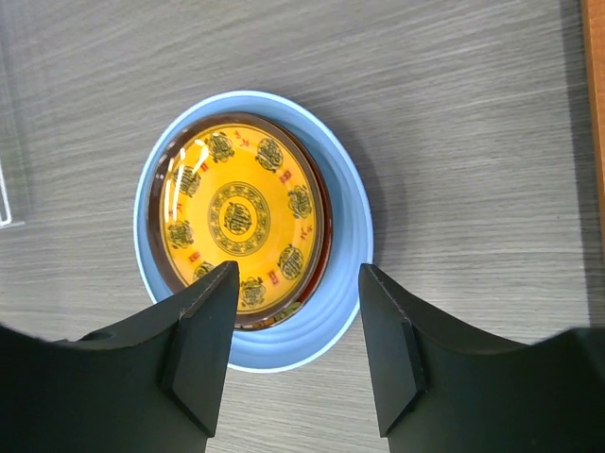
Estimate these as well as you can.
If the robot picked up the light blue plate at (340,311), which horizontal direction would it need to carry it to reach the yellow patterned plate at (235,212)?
left
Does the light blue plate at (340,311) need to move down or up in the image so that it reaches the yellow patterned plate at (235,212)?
up
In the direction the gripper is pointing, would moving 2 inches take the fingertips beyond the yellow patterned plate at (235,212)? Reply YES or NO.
NO
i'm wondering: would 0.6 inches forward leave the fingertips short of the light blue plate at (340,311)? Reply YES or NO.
YES
